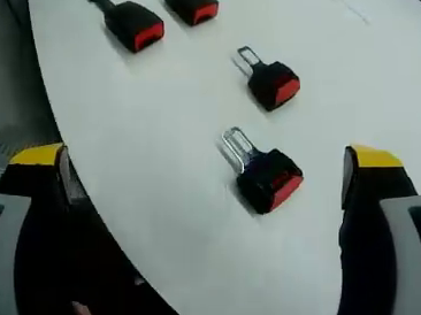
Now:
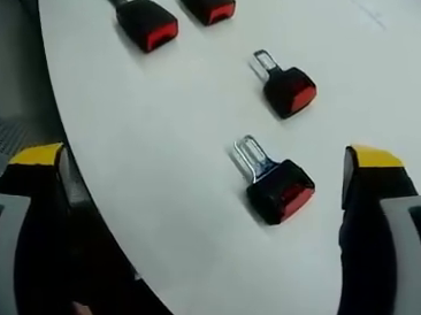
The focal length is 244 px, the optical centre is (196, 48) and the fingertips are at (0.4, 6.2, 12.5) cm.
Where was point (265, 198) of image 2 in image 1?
[255, 187]
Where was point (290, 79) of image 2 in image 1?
[273, 73]
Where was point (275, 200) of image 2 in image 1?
[264, 189]
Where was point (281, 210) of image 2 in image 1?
[270, 199]
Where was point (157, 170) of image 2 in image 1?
[147, 164]
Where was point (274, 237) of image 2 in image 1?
[264, 225]
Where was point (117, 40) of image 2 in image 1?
[106, 42]
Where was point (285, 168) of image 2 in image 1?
[273, 157]
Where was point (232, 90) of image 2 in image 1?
[217, 85]
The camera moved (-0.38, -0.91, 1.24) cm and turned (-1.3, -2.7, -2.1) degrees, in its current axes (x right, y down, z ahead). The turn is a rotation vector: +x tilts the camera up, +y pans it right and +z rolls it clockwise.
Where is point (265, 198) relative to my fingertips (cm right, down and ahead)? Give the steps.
Match in image 1: (255, 187)
Lens distortion: too large to triangulate
Depth by eye ≈ 17.8 cm
Right of the camera ≈ 6.1 cm
Down from the camera ≈ 13.1 cm
Offset = (right, down, depth) - fingertips = (6.1, 13.1, 17.8) - (0.4, 6.2, 12.5) = (5.7, 6.9, 5.3) cm
Between the fingers? no
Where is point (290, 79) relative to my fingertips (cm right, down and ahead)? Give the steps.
Match in image 1: (273, 73)
Lens distortion: small
Corrected for the turn = (273, 73) rotated by (1.3, 2.7, 2.1) degrees = (285, 71)
Parallax in y = 71 - 79 = -8 px, too small to triangulate
Depth by eye ≈ 27.1 cm
Right of the camera ≈ 11.0 cm
Down from the camera ≈ 3.7 cm
Offset = (right, down, depth) - fingertips = (11.0, 3.7, 27.1) - (0.4, 6.2, 12.5) = (10.6, -2.5, 14.6) cm
Between the fingers? no
